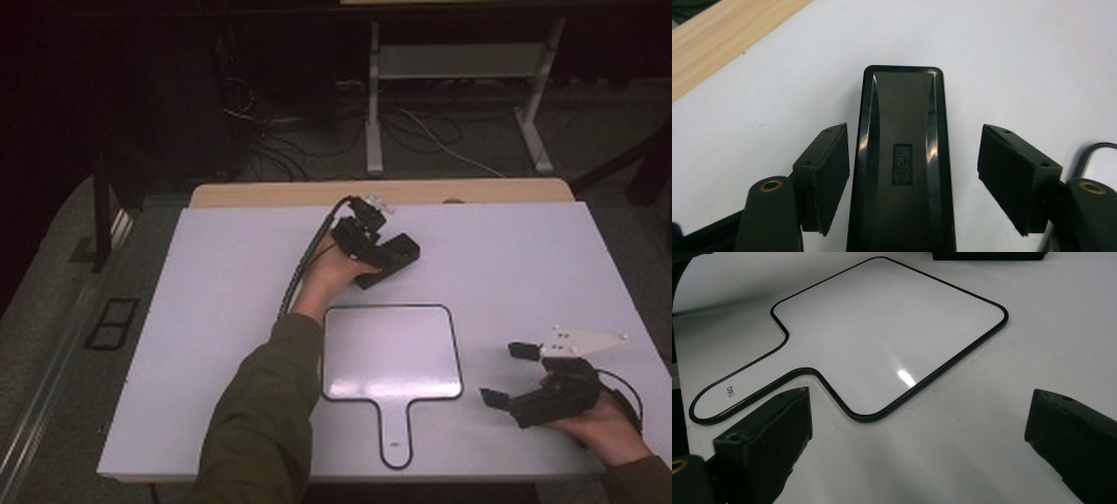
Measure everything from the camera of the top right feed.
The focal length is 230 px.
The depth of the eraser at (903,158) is 12.1cm.
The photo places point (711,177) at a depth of 14.4cm.
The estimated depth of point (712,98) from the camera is 16.7cm.
